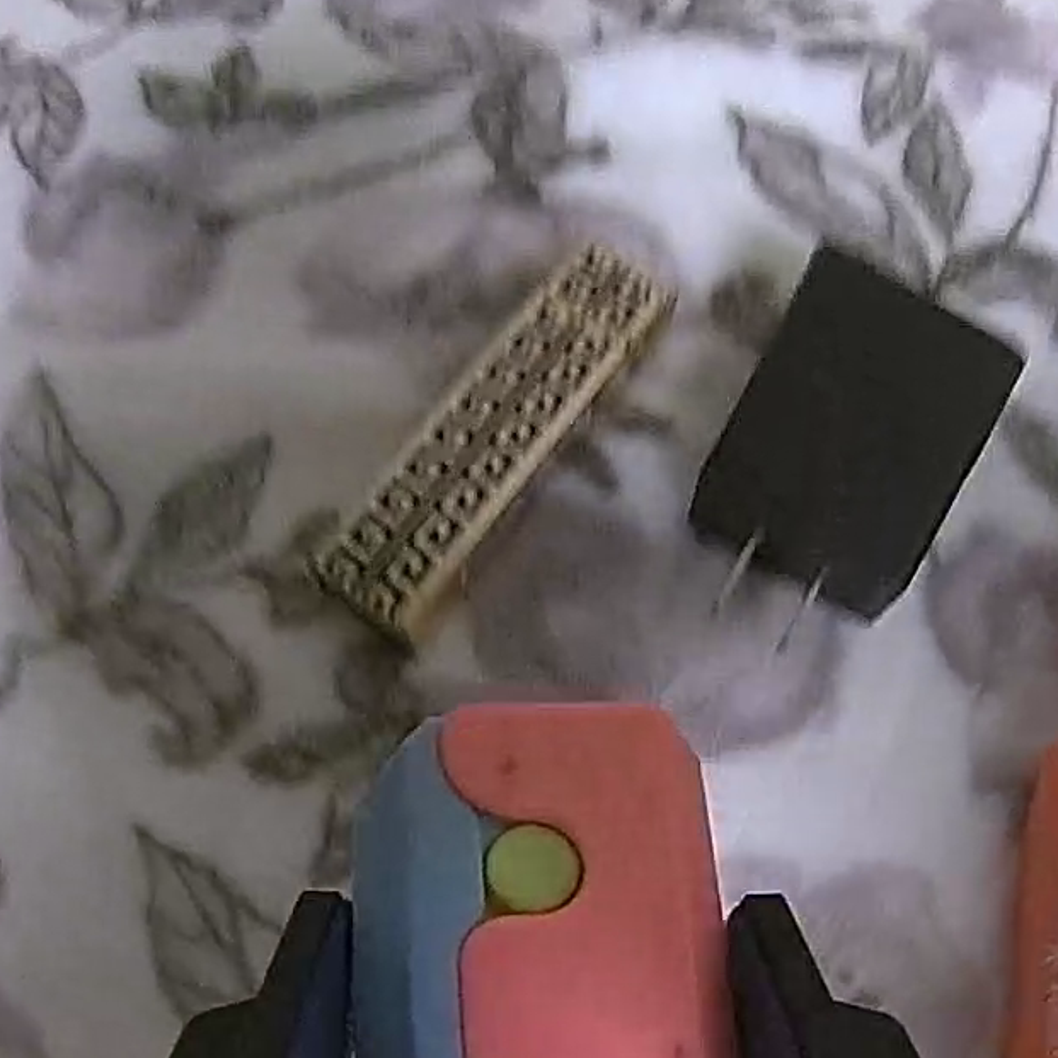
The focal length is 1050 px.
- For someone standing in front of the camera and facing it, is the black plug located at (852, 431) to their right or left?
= left
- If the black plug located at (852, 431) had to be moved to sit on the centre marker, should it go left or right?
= left
